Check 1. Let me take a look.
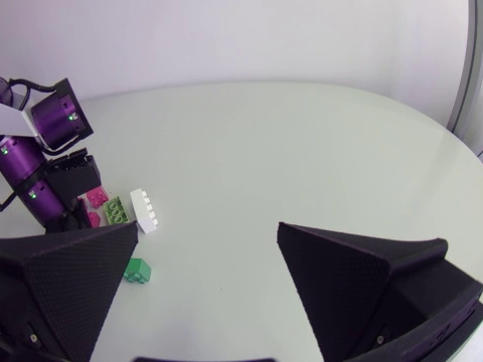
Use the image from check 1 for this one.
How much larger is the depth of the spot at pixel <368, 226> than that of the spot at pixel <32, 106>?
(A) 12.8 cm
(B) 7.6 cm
A
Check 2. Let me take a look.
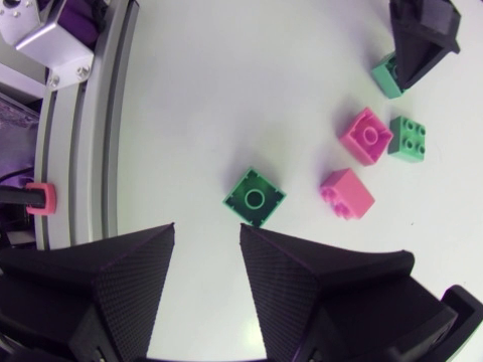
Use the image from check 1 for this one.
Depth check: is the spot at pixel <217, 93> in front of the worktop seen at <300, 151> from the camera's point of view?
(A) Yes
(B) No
B
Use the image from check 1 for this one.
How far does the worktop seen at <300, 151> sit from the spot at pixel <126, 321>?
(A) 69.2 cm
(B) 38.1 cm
B
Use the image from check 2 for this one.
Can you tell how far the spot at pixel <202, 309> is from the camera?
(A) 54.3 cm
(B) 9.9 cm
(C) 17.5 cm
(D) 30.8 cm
C
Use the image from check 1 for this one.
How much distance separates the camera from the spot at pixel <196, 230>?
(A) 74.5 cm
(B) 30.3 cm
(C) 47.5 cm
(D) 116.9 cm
B
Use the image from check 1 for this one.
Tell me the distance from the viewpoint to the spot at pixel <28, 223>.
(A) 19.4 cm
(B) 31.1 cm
B
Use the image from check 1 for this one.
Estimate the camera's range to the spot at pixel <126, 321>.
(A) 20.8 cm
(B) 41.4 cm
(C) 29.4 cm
A
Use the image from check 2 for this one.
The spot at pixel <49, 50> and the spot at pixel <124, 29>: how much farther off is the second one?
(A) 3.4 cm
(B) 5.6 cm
B
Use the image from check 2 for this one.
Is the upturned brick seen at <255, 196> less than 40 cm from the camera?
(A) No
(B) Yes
B
